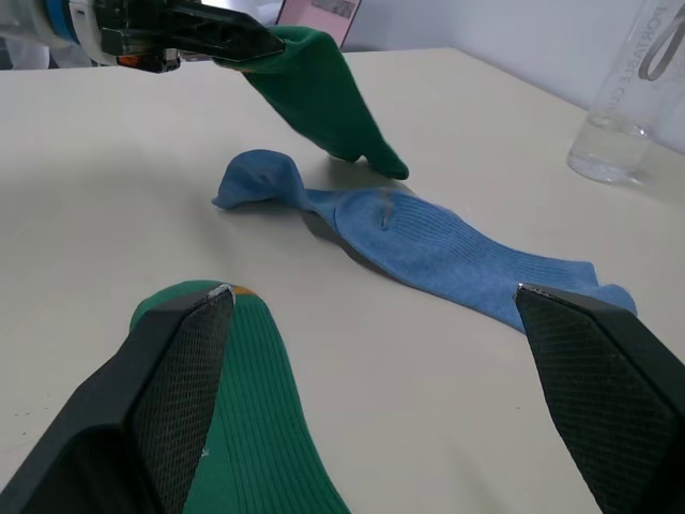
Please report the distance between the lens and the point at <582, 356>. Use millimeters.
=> About 76 mm.
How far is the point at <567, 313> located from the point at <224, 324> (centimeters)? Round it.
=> About 7 cm.
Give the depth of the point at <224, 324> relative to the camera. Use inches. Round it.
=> About 4 in.
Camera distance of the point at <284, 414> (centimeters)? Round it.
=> About 20 cm.
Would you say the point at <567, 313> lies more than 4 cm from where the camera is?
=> Yes.
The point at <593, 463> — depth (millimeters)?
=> About 72 mm.
